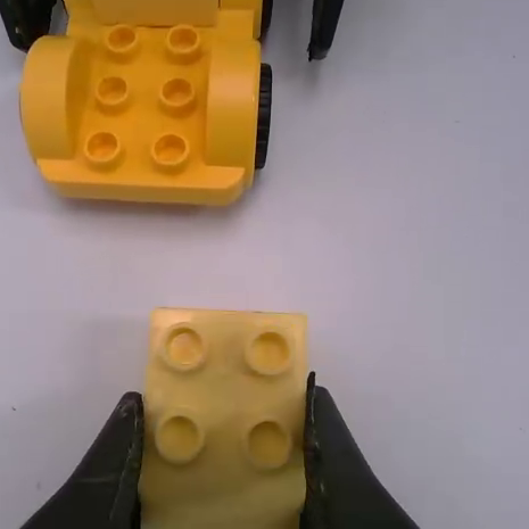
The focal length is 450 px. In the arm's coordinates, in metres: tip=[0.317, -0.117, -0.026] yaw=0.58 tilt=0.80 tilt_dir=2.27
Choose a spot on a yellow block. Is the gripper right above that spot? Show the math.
Yellow block: pixel (228, 372)
Where the gripper would land: (209, 420)
Gap right in the picture ≈ 0.006 m
Gap up in the picture ≈ 0.008 m
Picture right, in the arm's axes = (cos(yaw), sin(yaw)) = (cos(0.58), sin(0.58)) = (0.836, 0.548)
Picture up, in the arm's axes = (-sin(yaw), cos(yaw)) = (-0.548, 0.836)
Move = gap right × picture right + gap up × picture up = 0.006 × (0.836, 0.548) + 0.008 × (-0.548, 0.836) = (0.001, 0.010) m
Goal = tip + move = (0.317, -0.117) + (0.001, 0.010) = (0.318, -0.107) m
Length of the move = √(0.001² + 0.010²) = 0.010 m
Lined up (within 0.02 m)? 0.010 < 0.02, so yes
